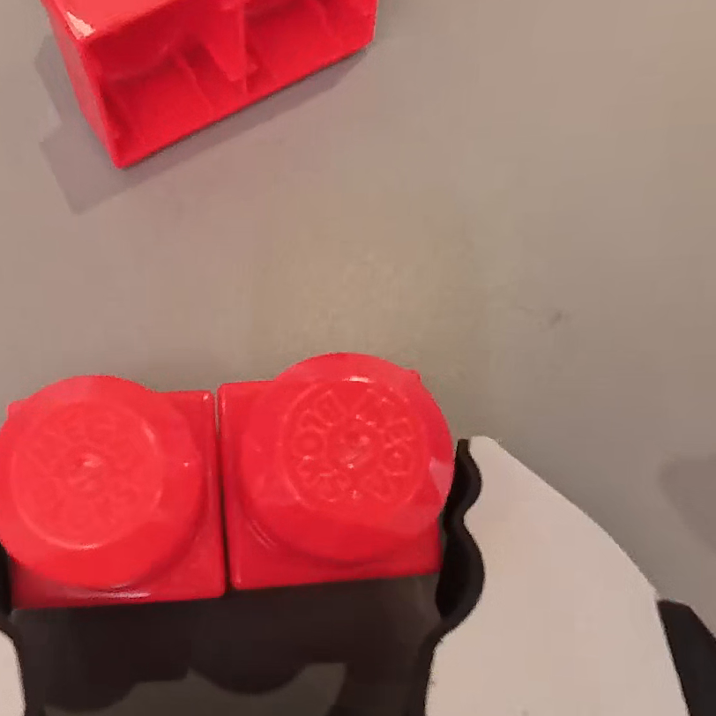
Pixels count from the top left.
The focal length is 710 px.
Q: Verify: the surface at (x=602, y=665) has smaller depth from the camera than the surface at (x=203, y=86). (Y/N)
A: Y
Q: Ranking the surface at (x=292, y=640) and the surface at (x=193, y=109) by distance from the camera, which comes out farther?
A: surface at (x=193, y=109)
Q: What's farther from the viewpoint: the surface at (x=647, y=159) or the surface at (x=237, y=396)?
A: surface at (x=647, y=159)
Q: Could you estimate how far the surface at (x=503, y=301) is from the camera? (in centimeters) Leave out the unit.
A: 16.2
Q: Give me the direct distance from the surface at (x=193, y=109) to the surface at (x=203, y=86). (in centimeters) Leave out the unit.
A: 0.6
